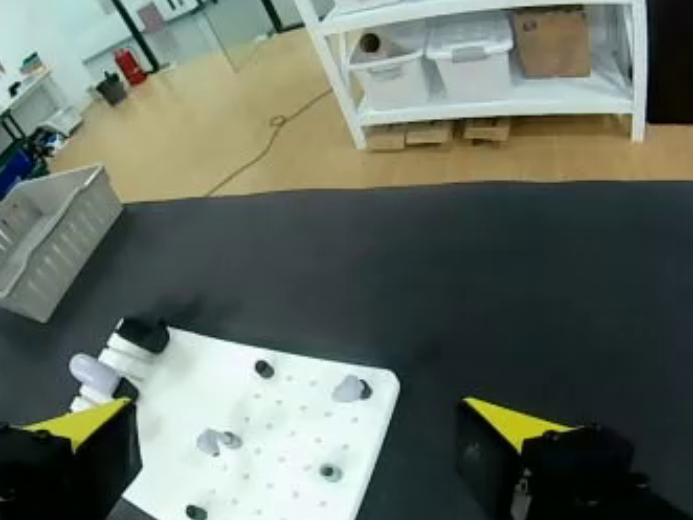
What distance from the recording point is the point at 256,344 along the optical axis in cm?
35.4

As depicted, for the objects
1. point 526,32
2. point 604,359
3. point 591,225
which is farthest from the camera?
point 526,32

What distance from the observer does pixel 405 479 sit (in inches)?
9.69

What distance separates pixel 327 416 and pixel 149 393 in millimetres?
169

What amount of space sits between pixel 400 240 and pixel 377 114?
1.441m

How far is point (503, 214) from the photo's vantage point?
0.357 metres

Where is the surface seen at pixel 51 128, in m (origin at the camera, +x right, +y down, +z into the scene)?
(-2.739, -1.227, 3.344)

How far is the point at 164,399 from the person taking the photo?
0.337m

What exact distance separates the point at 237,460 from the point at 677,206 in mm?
400

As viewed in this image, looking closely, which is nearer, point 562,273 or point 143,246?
point 562,273

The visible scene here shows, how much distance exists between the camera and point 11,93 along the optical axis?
311.2cm

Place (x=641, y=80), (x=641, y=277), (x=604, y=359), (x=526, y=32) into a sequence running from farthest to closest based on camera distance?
(x=526, y=32) > (x=641, y=80) > (x=641, y=277) > (x=604, y=359)

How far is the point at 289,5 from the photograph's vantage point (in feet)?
10.496

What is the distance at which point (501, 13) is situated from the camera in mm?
1415

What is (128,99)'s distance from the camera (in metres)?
3.682

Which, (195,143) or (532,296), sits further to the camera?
(195,143)

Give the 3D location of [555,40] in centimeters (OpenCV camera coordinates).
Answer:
(77.4, -78.3, 133.8)

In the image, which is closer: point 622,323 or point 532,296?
point 622,323

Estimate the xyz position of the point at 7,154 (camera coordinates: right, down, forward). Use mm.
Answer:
(-2931, -919, 2945)

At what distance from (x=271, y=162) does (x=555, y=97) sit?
4.214 feet

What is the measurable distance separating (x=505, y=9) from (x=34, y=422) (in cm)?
180.1

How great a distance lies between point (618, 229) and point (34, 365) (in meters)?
0.629

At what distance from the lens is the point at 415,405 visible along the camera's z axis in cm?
27.7
